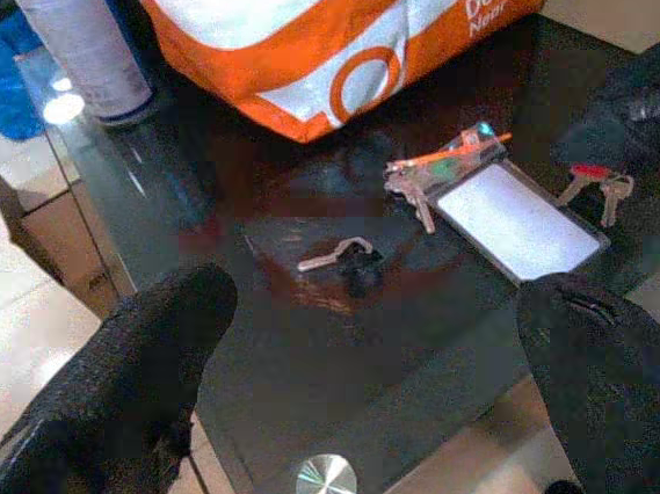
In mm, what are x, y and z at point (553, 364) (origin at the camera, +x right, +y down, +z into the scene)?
(41, 21, 85)

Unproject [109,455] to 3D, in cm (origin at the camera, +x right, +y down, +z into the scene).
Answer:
(-2.8, 2.7, 6.0)

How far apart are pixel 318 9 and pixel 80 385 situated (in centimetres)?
27.7

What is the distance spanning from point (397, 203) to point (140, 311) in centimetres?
25.7

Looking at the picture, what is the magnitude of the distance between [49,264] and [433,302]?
0.661 m

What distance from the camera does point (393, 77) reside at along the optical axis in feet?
1.120

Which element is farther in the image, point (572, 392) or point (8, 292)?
point (8, 292)

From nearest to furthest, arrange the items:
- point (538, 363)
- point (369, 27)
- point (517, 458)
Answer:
point (538, 363) < point (369, 27) < point (517, 458)

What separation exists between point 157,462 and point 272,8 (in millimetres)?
268

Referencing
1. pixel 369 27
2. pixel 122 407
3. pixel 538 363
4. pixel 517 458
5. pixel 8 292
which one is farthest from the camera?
pixel 8 292

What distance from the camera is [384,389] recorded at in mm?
249

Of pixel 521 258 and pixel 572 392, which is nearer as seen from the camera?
pixel 572 392

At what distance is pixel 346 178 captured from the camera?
0.339m

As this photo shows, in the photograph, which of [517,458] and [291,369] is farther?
[517,458]

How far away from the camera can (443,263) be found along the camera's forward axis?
11.18 inches

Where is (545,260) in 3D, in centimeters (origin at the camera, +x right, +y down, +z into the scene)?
(11.9, 0.8, 26.0)

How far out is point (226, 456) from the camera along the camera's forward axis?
0.242 metres

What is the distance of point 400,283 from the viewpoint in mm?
282

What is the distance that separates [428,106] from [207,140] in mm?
179

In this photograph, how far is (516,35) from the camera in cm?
40.0

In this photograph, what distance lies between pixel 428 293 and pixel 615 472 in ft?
0.684

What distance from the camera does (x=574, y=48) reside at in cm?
37.8

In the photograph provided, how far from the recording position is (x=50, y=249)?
0.721 meters
